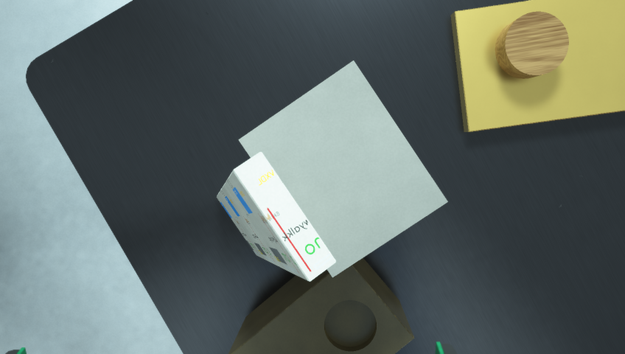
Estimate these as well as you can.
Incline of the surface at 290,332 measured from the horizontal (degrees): 0 degrees
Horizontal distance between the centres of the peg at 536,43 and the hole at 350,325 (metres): 0.19 m
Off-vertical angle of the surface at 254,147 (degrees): 90 degrees
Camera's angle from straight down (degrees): 5 degrees
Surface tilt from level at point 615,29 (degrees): 0 degrees
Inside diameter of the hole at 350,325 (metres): 0.03 m
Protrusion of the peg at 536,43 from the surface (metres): 0.02 m
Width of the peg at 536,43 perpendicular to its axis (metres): 0.04 m
